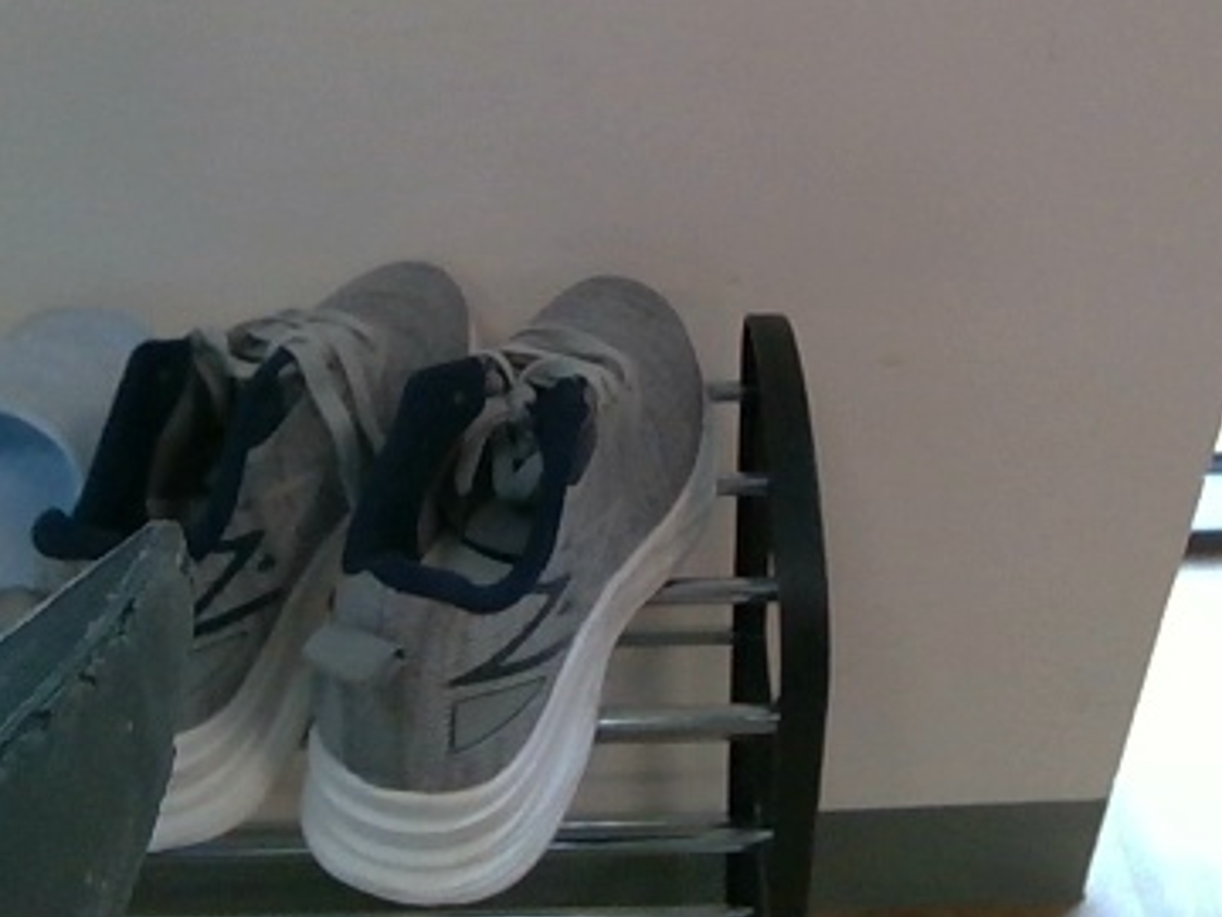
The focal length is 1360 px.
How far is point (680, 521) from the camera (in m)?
0.513
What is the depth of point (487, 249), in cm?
61.2
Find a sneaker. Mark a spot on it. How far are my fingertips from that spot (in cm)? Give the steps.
Where the fingertips would meet: pixel (752, 574), depth: about 10.0 cm
Sneaker: pixel (544, 477), depth: about 44.3 cm
Forward = object depth - fingertip depth = 44.3 - 10.0 = 34.3 cm
Right of the fingertips: about -4.1 cm
Down from the fingertips: about 4.5 cm
Straight-line distance = sqrt(forward^2 + right^2 + down^2) = sqrt(34.3^2 + (-4.1)^2 + 4.5^2) = 34.8 cm
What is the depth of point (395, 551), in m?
0.415
